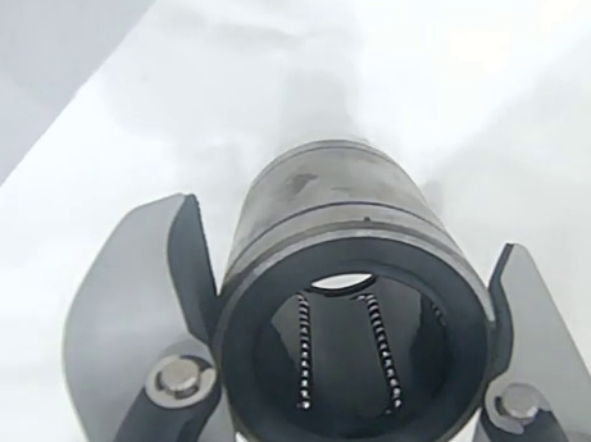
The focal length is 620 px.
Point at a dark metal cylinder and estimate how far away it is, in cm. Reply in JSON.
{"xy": [353, 336], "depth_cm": 13.1}
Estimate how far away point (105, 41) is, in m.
0.699
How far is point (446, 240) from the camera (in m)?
0.106
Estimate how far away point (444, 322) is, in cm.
10.7
